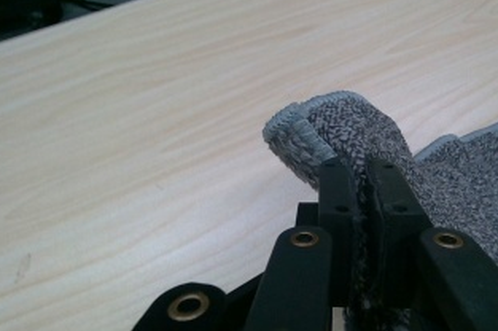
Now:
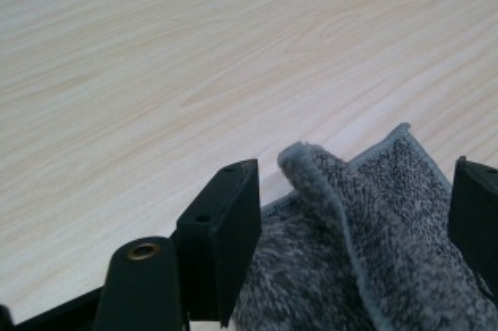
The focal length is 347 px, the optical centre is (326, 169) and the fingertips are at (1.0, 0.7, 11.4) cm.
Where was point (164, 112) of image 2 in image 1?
[374, 56]
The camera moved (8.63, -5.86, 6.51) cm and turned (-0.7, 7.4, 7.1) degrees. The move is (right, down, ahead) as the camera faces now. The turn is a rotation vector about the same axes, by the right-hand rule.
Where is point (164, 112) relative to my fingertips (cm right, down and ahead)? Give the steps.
Same point in image 1: (374, 56)
Lens distortion: small
With the camera's turn undone = (374, 56) rotated by (0.7, -7.4, -7.1) degrees = (315, 50)
Parallax in x = 315 − 164 = 151 px
Pixels from centre = 315 − 326 = -11 px
Depth = (focal length × move right − pixels from centre × move ahead) / parallax = (347 × 8.63 − (-11) × 6.51) / 151 = (2994.61 − (-71.61)) / 151 = 3066.22 / 151 = 20.3 cm
Right of the camera = (x − centre x) × depth / focal length = (164 − 326) × 20.3 / 347 = -9.5 cm
Down from the camera = (y − centre y) × depth / focal length = (112 − 169) × 20.3 / 347 = -3.3 cm
Offset = (right, down, depth) − fingertips = (-9.5, -3.3, 20.3) − (1.0, 0.7, 11.4) = (-10.5, -4.0, 8.9) cm
Between the fingers? no
